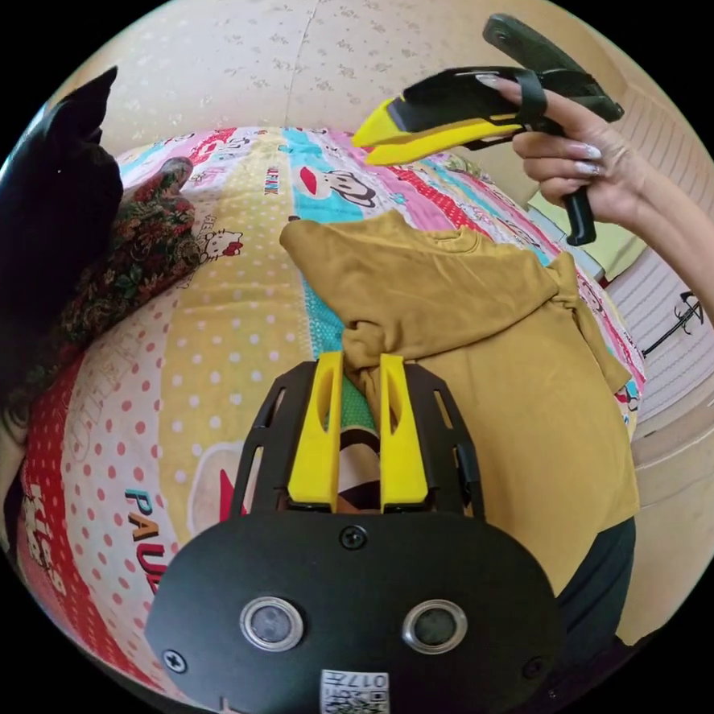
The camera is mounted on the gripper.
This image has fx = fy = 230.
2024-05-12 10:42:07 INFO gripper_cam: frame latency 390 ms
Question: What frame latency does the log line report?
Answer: The log line reports a frame latency of 390 ms.

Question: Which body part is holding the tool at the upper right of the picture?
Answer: Hand

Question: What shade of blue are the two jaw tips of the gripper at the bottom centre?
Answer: The jaw tips aren't blue; they are yellow.

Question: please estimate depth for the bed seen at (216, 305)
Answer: 0.193 meters

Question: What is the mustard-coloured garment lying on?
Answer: Colourful patterned bedding

